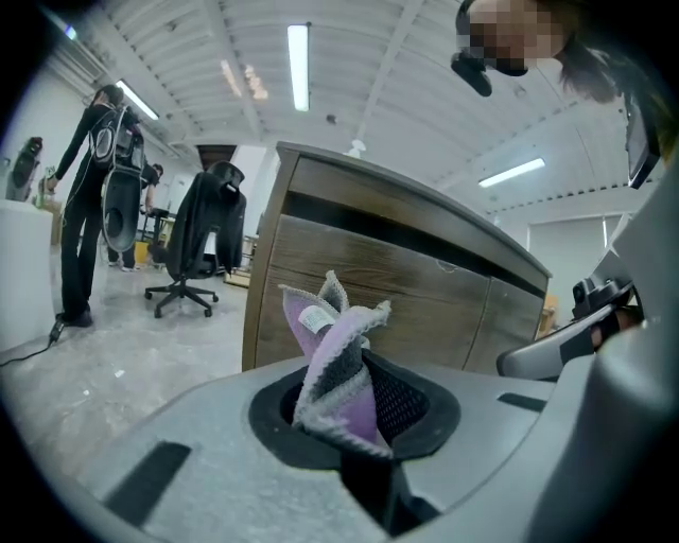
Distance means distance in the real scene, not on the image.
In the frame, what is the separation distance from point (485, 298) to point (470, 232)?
133 mm

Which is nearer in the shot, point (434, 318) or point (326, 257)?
point (326, 257)

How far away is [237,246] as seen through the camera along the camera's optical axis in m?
1.205

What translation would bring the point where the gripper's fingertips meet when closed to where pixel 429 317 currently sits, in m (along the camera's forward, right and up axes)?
(0.115, 0.117, -0.017)

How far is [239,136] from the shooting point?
2338 millimetres

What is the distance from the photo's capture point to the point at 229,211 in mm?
1032

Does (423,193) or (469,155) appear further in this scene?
(469,155)

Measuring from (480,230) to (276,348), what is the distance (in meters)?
0.371

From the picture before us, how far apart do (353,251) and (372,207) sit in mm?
63

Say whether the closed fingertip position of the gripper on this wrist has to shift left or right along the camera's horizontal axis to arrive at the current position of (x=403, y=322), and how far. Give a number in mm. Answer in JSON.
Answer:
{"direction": "right", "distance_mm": 72}

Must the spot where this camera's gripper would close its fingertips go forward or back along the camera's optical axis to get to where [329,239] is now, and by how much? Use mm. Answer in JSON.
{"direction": "forward", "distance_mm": 79}

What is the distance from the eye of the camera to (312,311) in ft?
0.340

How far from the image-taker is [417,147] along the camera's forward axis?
7.487ft

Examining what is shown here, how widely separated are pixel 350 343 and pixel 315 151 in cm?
21.7

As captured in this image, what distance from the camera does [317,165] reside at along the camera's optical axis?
0.595ft

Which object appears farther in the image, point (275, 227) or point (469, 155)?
point (469, 155)

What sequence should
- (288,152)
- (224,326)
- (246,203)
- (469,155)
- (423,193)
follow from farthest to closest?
(469,155) → (246,203) → (224,326) → (423,193) → (288,152)

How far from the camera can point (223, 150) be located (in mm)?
2650

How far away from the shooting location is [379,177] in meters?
0.196

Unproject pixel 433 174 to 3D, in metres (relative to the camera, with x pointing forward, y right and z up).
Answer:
(2.856, 1.816, 2.050)

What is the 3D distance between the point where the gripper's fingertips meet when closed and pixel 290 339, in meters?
0.114

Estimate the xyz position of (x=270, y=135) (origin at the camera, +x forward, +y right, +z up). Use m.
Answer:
(2.474, -1.550, 2.743)

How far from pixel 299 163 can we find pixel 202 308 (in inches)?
62.99

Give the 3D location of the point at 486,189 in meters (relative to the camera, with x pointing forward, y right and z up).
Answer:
(2.600, 3.008, 1.780)

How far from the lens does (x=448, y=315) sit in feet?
0.764

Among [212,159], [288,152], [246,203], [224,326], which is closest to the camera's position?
[288,152]

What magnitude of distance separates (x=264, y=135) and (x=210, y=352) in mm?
3769
